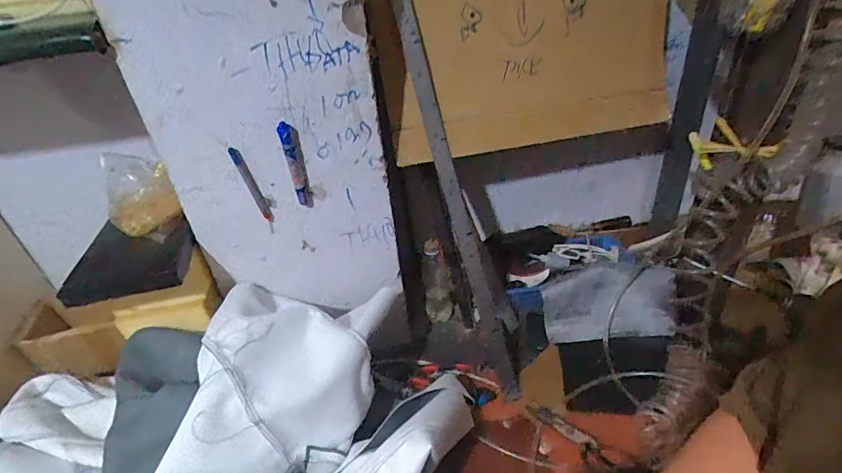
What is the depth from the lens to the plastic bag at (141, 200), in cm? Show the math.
Edge pixels: (136, 155), (136, 236)
True span across the view: about 13.9 cm
Span in pixels = 236 - 155 = 81 px
Focal length: about 460 px
Depth = focal length * true span / span in pixels = 460 * 13.9 / 81 = 78.9 cm
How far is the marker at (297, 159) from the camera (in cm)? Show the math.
Edge pixels: (284, 121), (310, 207)
True span across the view: about 13.8 cm
Span in pixels = sqrt((310 - 284)^2 + (207 - 121)^2) = 90 px
Depth = focal length * true span / span in pixels = 460 * 13.8 / 90 = 70.5 cm
